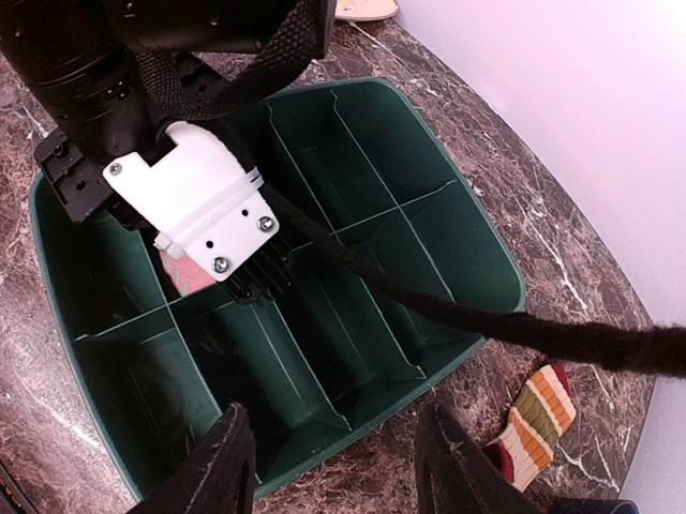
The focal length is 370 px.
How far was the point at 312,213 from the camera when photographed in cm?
26.2

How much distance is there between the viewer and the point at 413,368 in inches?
9.00

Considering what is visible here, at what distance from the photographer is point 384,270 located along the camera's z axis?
318mm

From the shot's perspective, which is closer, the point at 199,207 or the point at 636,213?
the point at 199,207

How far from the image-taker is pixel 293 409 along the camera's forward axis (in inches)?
10.20

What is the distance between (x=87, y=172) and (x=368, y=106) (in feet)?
0.819

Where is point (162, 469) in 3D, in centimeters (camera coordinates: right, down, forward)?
(-11.0, 13.7, 19.2)

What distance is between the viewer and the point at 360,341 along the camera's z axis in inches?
11.24

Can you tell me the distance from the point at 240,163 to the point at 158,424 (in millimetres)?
196

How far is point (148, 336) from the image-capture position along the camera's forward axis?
0.240m

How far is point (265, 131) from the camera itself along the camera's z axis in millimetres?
277

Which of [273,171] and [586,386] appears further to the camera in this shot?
[586,386]

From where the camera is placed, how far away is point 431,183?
305mm

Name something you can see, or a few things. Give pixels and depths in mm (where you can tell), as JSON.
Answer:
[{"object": "black cable", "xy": [482, 315]}, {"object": "striped cuff", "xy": [536, 424], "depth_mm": 311}]

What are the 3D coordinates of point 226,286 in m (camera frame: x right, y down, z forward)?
(-0.045, 0.013, 0.152)

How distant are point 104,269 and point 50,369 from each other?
9.1 centimetres

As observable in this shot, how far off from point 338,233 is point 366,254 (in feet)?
0.237

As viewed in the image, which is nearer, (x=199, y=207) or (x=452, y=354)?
(x=199, y=207)
